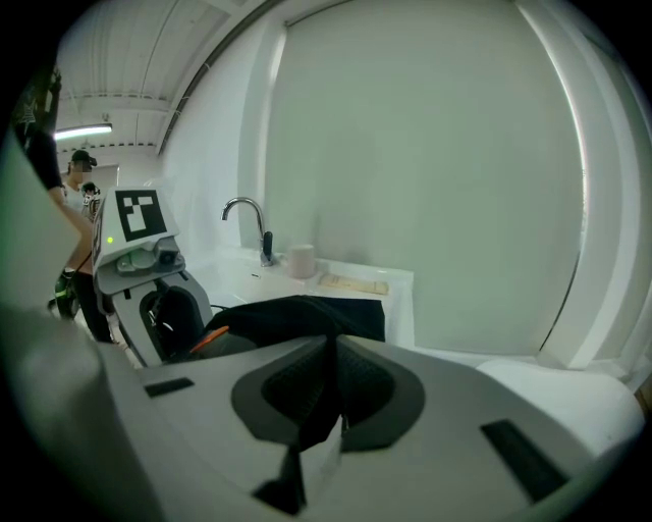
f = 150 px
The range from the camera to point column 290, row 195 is 69 cm.
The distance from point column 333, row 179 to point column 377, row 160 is 19 cm.
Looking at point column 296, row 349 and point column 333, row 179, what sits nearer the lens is point column 296, row 349.
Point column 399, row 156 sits 46 cm from the camera.
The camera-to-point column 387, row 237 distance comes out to 55 cm.
